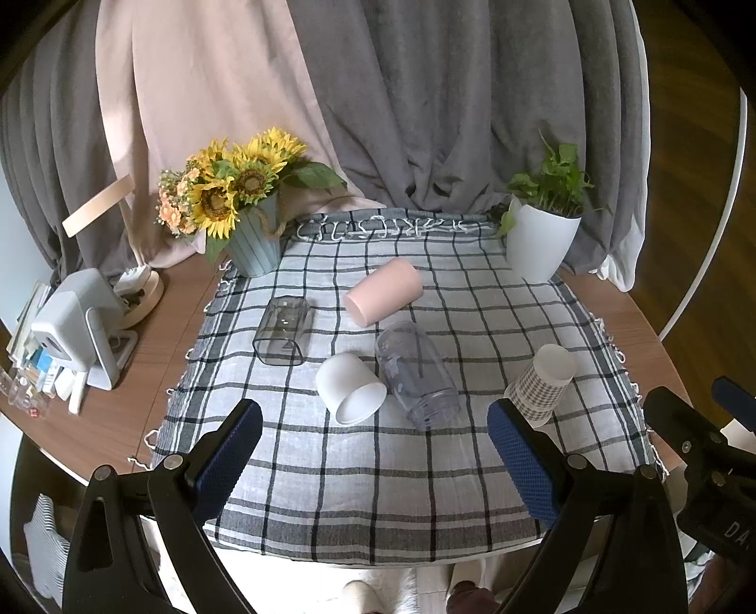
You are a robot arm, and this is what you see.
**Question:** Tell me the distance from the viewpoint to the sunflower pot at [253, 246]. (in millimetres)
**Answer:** Close to 494 mm.

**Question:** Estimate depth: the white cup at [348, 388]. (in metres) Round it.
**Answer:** It's roughly 0.30 m from the lens.

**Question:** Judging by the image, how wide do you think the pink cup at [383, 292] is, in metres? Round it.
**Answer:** 0.07 m wide.

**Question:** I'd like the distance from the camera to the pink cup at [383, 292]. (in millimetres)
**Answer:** It's about 420 mm away.

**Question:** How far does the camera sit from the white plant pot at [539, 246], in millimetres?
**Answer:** It's about 450 mm away.

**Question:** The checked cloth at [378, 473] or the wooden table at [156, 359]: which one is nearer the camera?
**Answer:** Pretty sure it's the checked cloth.

